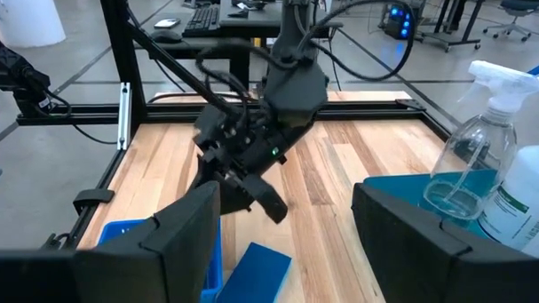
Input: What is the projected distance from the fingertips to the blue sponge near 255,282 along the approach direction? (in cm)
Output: about 19.3 centimetres
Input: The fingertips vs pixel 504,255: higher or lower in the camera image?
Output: higher
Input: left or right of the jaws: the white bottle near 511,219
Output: right
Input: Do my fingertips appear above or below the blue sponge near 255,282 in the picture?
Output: above
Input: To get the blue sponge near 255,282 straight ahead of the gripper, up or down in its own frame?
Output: down
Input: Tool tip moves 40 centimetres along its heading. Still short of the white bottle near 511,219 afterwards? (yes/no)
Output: no
